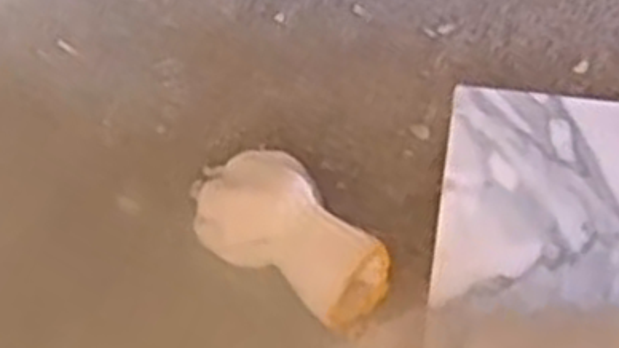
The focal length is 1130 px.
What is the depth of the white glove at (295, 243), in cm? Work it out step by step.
Opposite edges: (213, 168), (369, 319)
Actual size ~ 11.5 cm
Size in the image = sqrt((369 - 213)**2 + (319 - 168)**2) = 217 px
Depth = focal length * actual size / size in the image = 1130 * 11.5 / 217 = 59.9 cm
